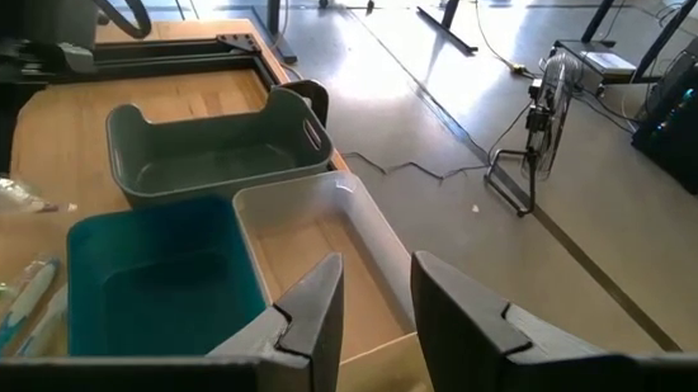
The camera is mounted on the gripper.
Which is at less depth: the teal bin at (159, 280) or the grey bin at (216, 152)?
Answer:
That's the teal bin.
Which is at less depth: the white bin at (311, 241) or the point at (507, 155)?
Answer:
That's the white bin at (311, 241).
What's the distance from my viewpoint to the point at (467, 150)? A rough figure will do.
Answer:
About 215 cm from the camera.
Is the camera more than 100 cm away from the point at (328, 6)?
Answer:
yes
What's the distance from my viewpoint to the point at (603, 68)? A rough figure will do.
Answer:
It's about 285 cm away.
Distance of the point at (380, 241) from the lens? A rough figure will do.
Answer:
It's about 39 cm away.
